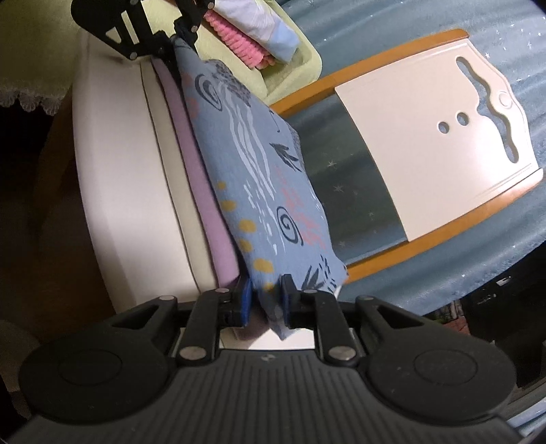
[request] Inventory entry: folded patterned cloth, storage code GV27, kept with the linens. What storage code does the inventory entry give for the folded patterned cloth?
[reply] GV27
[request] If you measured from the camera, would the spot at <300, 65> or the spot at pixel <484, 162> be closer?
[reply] The spot at pixel <484, 162>.
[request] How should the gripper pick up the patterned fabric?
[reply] Pinch a fold gently and lift it slowly so that the layers beneath aren't dragged along.
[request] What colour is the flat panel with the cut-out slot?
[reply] The panel is white.
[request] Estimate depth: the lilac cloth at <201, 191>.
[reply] Approximately 5.8 inches.
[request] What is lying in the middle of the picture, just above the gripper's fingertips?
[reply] It is a folded patterned cloth.
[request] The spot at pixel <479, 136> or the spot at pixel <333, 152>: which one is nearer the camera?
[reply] The spot at pixel <479, 136>.
